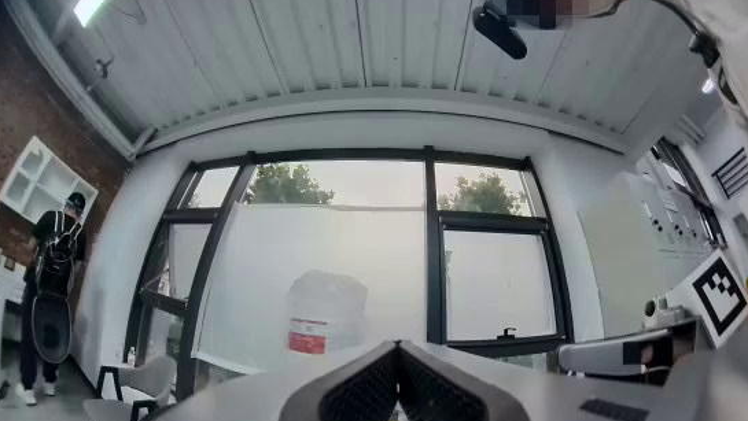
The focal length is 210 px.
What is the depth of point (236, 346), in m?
1.105
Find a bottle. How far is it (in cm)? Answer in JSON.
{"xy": [325, 316], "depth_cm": 57.7}
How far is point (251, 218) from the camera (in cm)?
148.7
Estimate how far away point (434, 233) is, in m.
1.289
